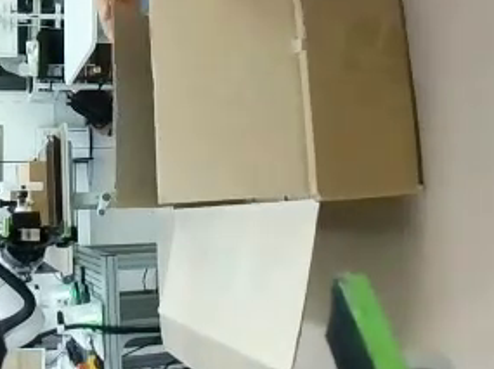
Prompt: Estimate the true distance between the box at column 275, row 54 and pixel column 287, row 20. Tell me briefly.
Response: Somewhere around 2.8 cm.

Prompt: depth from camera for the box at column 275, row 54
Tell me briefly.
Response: 47.7 cm.

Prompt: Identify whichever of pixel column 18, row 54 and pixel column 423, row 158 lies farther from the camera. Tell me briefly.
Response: Pixel column 18, row 54, it's more distant.

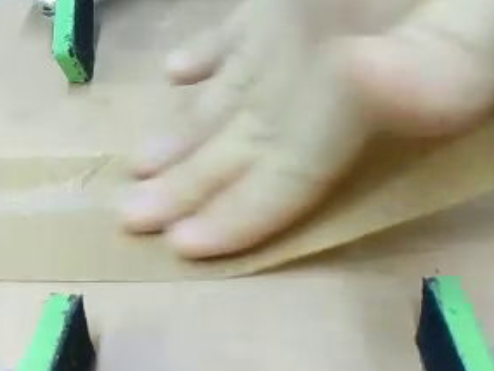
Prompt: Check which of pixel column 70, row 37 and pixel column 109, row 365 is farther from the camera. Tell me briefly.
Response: The farther one is pixel column 70, row 37.

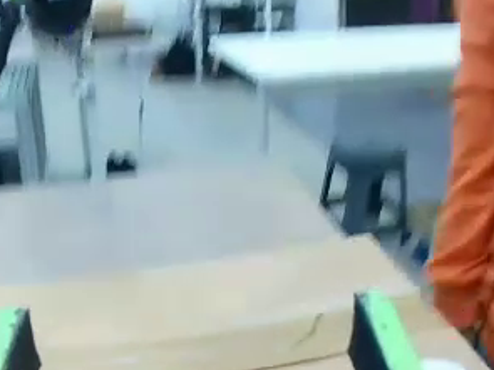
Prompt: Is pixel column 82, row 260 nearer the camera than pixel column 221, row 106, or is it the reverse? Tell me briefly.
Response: Pixel column 82, row 260, it seems.

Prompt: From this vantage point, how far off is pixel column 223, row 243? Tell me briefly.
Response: Around 76.7 cm.

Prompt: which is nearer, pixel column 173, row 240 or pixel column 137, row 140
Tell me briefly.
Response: Closer: pixel column 173, row 240

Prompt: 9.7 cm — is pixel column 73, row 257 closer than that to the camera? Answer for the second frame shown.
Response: No.

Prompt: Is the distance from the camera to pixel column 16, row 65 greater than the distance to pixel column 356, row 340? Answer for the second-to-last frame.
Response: Yes.

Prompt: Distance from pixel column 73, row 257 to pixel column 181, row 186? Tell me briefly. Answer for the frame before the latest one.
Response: roughly 3.7 cm

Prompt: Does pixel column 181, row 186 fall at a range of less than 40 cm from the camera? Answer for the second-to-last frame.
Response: Yes.

